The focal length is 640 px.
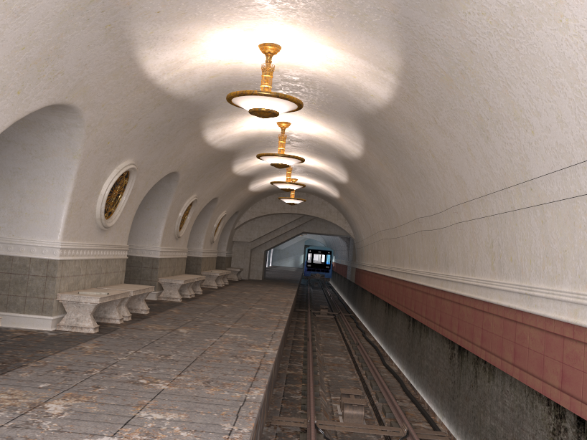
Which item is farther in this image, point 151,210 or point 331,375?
point 151,210

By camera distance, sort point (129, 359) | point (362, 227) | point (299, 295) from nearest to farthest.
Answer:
point (129, 359) → point (362, 227) → point (299, 295)

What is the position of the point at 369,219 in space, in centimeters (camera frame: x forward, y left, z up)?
(1949, -232, 1)

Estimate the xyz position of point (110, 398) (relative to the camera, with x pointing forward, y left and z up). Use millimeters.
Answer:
(5376, 1530, -1492)

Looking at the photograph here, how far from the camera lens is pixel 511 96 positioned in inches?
213

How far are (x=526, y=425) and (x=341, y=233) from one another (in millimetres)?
23573

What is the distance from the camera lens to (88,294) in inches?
357

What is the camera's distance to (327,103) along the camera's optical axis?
10664mm

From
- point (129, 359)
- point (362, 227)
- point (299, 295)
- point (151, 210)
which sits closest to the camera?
point (129, 359)

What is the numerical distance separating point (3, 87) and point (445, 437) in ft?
22.5

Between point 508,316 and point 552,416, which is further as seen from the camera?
point 508,316

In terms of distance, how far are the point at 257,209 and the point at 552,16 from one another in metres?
23.5

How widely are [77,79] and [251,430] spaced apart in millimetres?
4424

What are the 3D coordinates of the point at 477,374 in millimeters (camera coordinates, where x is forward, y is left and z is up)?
(8055, -2312, -1941)

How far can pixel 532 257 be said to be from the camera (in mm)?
6042

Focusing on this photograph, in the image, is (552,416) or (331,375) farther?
(331,375)

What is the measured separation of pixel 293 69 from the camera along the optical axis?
9172 mm

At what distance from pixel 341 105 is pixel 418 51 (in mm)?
4012

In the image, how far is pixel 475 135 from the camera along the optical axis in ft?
22.2

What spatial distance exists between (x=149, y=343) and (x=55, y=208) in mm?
2332

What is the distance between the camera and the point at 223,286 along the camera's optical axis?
22388mm

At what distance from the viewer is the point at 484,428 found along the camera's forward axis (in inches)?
299

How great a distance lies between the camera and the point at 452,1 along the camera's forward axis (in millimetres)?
5089
